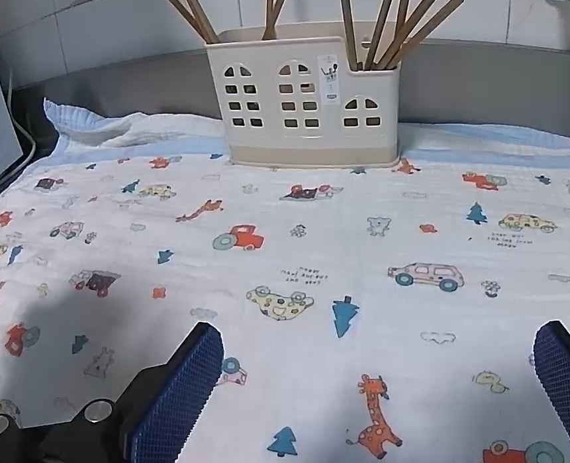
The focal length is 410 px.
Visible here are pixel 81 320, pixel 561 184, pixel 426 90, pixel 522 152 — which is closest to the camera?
pixel 81 320

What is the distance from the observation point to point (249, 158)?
1.503 ft

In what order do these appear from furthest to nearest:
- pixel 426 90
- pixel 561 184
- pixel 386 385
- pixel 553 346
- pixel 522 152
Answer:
pixel 426 90
pixel 522 152
pixel 561 184
pixel 386 385
pixel 553 346

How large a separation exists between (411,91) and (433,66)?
41 mm

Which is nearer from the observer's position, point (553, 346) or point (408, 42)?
point (553, 346)

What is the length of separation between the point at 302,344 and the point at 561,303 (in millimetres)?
187

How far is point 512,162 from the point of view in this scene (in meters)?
0.392

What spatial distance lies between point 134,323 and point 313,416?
0.158 m

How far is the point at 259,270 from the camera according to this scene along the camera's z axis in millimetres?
322

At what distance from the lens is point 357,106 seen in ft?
1.247

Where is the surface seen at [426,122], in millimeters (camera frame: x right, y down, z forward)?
(171, -135, 469)

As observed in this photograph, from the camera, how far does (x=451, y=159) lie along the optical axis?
1.345 ft

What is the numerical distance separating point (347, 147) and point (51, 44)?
0.539 metres

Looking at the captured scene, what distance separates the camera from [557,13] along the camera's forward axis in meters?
0.353

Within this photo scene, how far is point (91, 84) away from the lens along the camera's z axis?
1.838 ft

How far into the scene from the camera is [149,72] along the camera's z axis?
51.9 centimetres

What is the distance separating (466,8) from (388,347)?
1.282ft

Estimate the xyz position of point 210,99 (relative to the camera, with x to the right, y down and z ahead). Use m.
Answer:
(-0.104, -0.172, 0.518)

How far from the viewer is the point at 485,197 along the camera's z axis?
0.351 m

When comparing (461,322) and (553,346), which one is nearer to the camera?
(553,346)

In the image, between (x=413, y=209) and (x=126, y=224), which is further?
(x=126, y=224)

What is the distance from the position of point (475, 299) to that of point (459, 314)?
0.062ft

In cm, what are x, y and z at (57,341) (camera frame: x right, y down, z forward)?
(-19.2, 8.9, 29.1)
